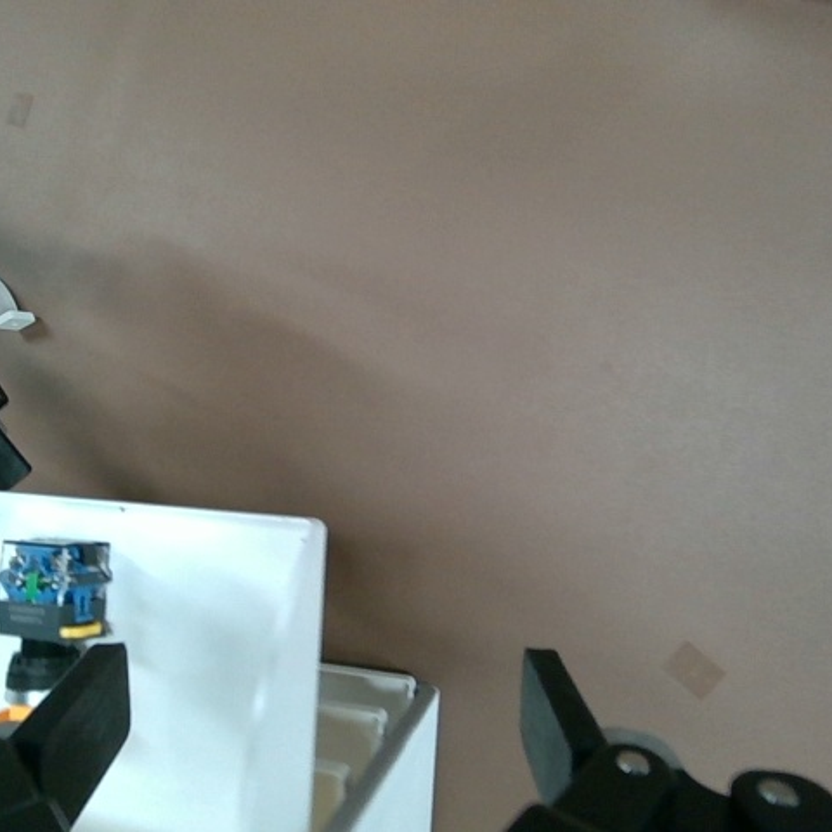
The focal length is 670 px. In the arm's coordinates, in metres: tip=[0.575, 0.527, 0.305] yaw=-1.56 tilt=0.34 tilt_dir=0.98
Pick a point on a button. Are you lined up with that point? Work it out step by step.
Button: at (51, 607)
Going straight down, the gripper lands at: (484, 537)
Gap right in the picture ≈ -0.149 m
Gap up in the picture ≈ -0.008 m
Picture right, in the arm's axes = (cos(yaw), sin(yaw)) = (cos(-1.56), sin(-1.56)) = (0.011, -1.000)
Picture up, in the arm's axes = (-sin(yaw), cos(yaw)) = (1.000, 0.011)
Move = gap right × picture right + gap up × picture up = -0.149 × (0.011, -1.000) + (-0.008) × (1.000, 0.011) = (-0.010, 0.149) m
Target = tip + move = (0.575, 0.527) + (-0.010, 0.149) = (0.565, 0.676) m
Length of the move = √((-0.010)² + 0.149²) = 0.149 m
Lined up (within 0.02 m)? 0.149 ≥ 0.02, so no
